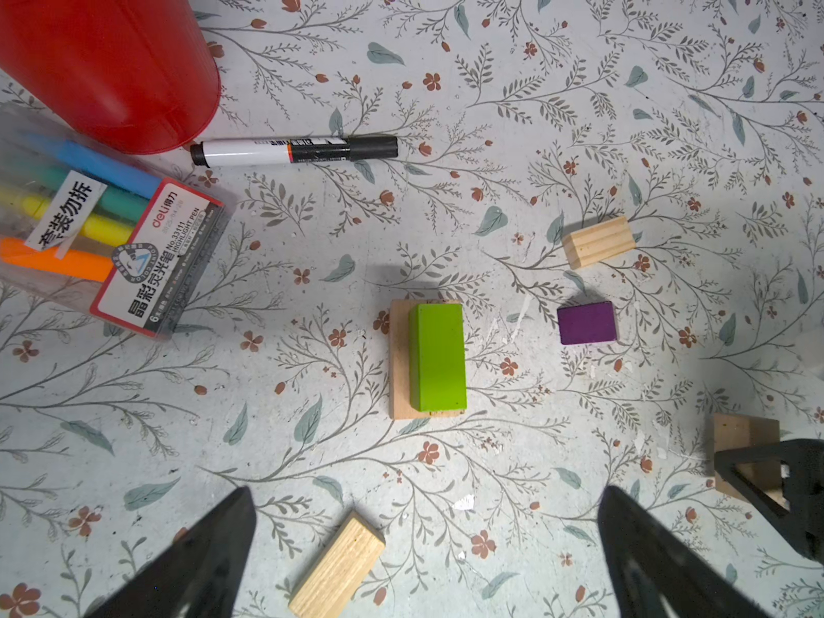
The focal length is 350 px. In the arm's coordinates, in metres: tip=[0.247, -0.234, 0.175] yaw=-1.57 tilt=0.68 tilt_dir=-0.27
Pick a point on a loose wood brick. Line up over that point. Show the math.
Loose wood brick: pixel (339, 567)
Spot straight below the gripper: (374, 428)
Gap right in the image ≈ -0.022 m
Gap up in the image ≈ -0.078 m
Image right, in the arm's axes = (cos(yaw), sin(yaw)) = (cos(-1.57), sin(-1.57)) = (0.001, -1.000)
Image up, in the arm's axes = (-sin(yaw), cos(yaw)) = (1.000, 0.001)
Move = gap right × image right + gap up × image up = -0.022 × (0.001, -1.000) + (-0.078) × (1.000, 0.001) = (-0.078, 0.022) m
New position = tip + move = (0.247, -0.234) + (-0.078, 0.022) = (0.169, -0.212) m
Distance to move = √((-0.078)² + 0.022²) = 0.081 m
Lined up already (within 0.02 m)? 0.081 ≥ 0.02, so no
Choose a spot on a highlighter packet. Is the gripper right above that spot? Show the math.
Highlighter packet: pixel (76, 225)
Spot straight below the gripper: (374, 428)
Gap right in the image ≈ -0.187 m
Gap up in the image ≈ 0.121 m
Image right, in the arm's axes = (cos(yaw), sin(yaw)) = (cos(-1.57), sin(-1.57)) = (0.001, -1.000)
Image up, in the arm's axes = (-sin(yaw), cos(yaw)) = (1.000, 0.001)
Move = gap right × image right + gap up × image up = -0.187 × (0.001, -1.000) + 0.121 × (1.000, 0.001) = (0.121, 0.187) m
New position = tip + move = (0.247, -0.234) + (0.121, 0.187) = (0.368, -0.047) m
Distance to move = √(0.121² + 0.187²) = 0.223 m
Lined up (within 0.02 m)? 0.223 ≥ 0.02, so no
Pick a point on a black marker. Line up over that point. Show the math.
Black marker: pixel (295, 150)
Spot straight below the gripper: (374, 428)
Gap right in the image ≈ -0.064 m
Gap up in the image ≈ 0.187 m
Image right, in the arm's axes = (cos(yaw), sin(yaw)) = (cos(-1.57), sin(-1.57)) = (0.001, -1.000)
Image up, in the arm's axes = (-sin(yaw), cos(yaw)) = (1.000, 0.001)
Move = gap right × image right + gap up × image up = -0.064 × (0.001, -1.000) + 0.187 × (1.000, 0.001) = (0.187, 0.064) m
New position = tip + move = (0.247, -0.234) + (0.187, 0.064) = (0.434, -0.170) m
Distance to move = √(0.187² + 0.064²) = 0.198 m
Lined up already (within 0.02 m)? 0.198 ≥ 0.02, so no
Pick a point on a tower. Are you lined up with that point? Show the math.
Tower: pixel (436, 356)
Spot straight below the gripper: (374, 428)
Gap right in the image ≈ 0.032 m
Gap up in the image ≈ 0.046 m
Image right, in the arm's axes = (cos(yaw), sin(yaw)) = (cos(-1.57), sin(-1.57)) = (0.001, -1.000)
Image up, in the arm's axes = (-sin(yaw), cos(yaw)) = (1.000, 0.001)
Move = gap right × image right + gap up × image up = 0.032 × (0.001, -1.000) + 0.046 × (1.000, 0.001) = (0.046, -0.032) m
New position = tip + move = (0.247, -0.234) + (0.046, -0.032) = (0.293, -0.266) m
Distance to move = √(0.046² + (-0.032)²) = 0.056 m
Lined up (within 0.02 m)? 0.056 ≥ 0.02, so no
